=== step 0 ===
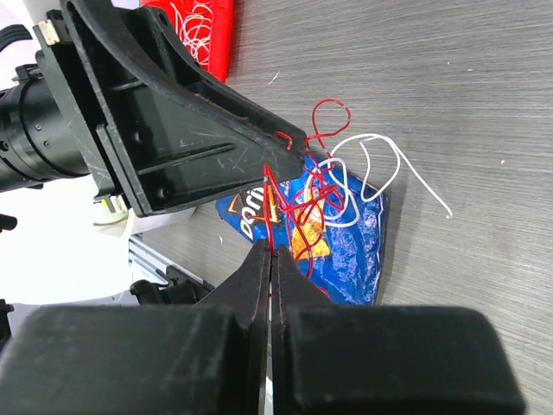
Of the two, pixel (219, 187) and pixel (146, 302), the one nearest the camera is pixel (219, 187).
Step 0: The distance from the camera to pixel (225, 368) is 0.040 meters.
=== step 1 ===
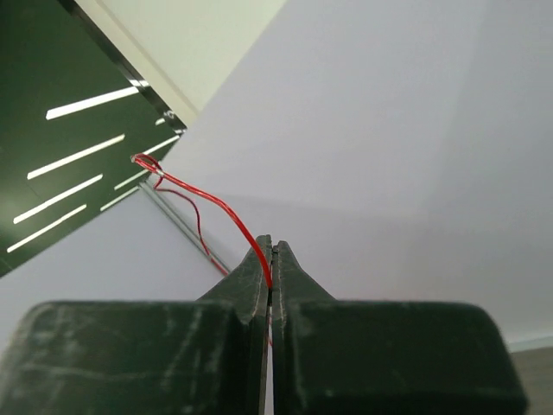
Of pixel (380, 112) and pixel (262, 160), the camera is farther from pixel (262, 160).
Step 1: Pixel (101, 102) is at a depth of 2.979 meters.
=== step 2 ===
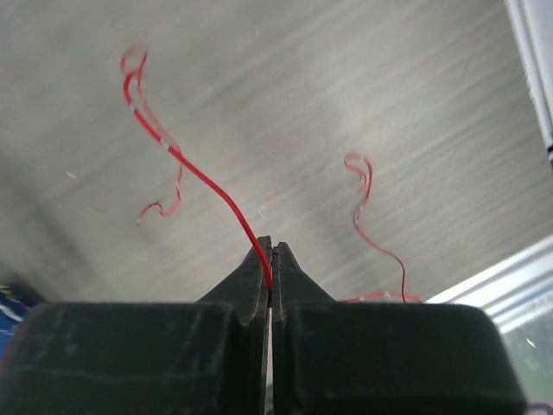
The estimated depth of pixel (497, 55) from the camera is 0.278 meters.
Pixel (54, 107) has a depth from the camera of 0.260 meters.
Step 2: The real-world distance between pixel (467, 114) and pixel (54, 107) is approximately 0.340 meters.
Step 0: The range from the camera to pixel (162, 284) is 0.785 meters.
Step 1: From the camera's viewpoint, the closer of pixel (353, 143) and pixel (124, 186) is pixel (353, 143).
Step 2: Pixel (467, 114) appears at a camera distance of 0.292 meters.
